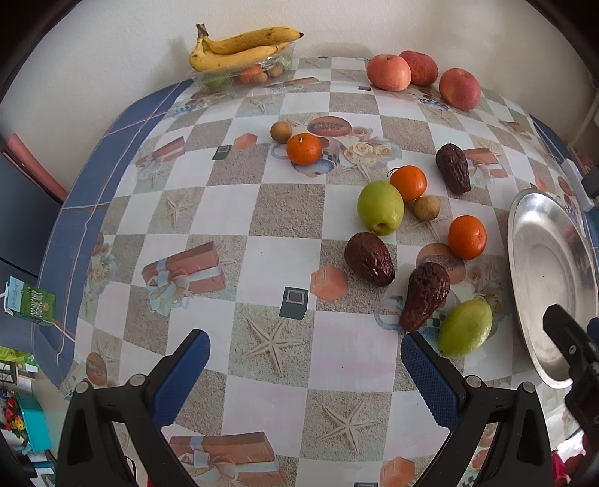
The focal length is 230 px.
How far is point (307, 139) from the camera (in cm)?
21.0
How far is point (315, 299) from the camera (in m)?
0.184
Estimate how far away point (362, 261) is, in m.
0.165
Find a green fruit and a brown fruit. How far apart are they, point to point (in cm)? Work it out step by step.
Green fruit: pixel (379, 200), depth ≈ 16.9 cm
Brown fruit: pixel (367, 256), depth ≈ 16.3 cm
Offset across the image ≈ 4.6 cm
Depth offset = 16.9 - 16.3 = 0.6 cm
Straight-line distance = √(offset across the image² + depth offset²) = √(4.6² + 0.6²) = 4.6 cm
